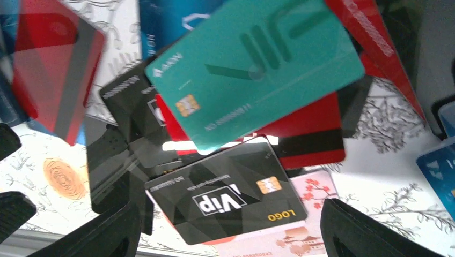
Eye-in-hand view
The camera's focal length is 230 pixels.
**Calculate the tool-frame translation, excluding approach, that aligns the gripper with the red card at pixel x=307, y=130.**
Go 3.4 centimetres right and 2.6 centimetres up.

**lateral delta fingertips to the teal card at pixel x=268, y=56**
Maybe 1.4 centimetres right.

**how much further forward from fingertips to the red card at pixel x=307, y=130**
2.6 centimetres more.

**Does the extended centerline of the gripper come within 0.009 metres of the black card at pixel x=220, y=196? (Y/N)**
N

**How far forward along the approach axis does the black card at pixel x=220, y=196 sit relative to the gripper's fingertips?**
Approximately 3.2 centimetres.

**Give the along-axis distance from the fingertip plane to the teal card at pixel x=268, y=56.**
About 3.1 centimetres along the axis.

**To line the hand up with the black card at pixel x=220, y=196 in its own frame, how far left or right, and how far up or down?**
Go 0.8 centimetres left and 2.0 centimetres down.

